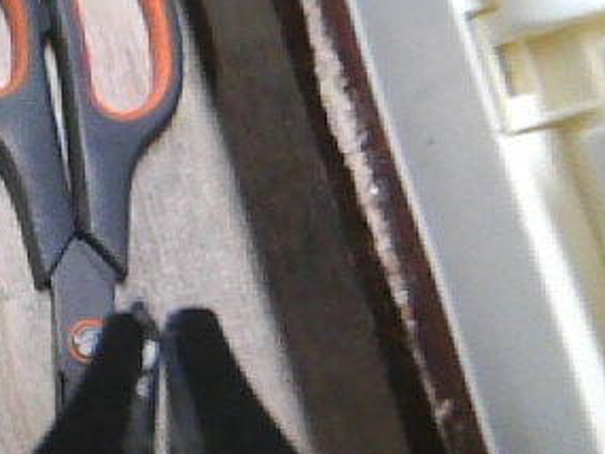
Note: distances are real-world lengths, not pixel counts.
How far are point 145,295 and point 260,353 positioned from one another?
0.033 m

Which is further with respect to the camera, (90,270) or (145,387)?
(90,270)

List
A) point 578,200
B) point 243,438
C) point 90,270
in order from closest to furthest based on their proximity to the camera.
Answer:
point 243,438
point 578,200
point 90,270

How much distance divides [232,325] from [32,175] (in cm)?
6.3

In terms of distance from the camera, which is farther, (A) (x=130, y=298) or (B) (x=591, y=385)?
(A) (x=130, y=298)

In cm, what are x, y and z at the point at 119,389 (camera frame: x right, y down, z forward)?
(-1.6, 1.4, 9.4)

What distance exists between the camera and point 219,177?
0.883 ft

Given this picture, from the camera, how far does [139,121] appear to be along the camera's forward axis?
25.1 centimetres

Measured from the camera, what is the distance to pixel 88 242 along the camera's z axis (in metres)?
0.243

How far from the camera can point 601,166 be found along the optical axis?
0.166 metres

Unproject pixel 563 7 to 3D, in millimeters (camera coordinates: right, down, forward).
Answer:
(41, -35, 168)

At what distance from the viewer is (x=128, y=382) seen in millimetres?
94

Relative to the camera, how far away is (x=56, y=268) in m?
0.239

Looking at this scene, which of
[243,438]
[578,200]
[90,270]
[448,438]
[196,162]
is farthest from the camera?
[196,162]

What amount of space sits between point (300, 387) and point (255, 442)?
0.605 ft

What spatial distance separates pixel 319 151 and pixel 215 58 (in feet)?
0.253

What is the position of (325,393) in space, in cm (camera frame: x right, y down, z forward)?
(0.5, 4.1, 27.2)

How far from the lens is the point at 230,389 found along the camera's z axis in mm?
95

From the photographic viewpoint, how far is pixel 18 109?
23.8 centimetres

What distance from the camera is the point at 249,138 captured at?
27.5cm

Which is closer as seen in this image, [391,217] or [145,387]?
[145,387]

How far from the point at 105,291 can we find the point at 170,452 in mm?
154

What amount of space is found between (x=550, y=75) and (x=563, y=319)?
0.131ft
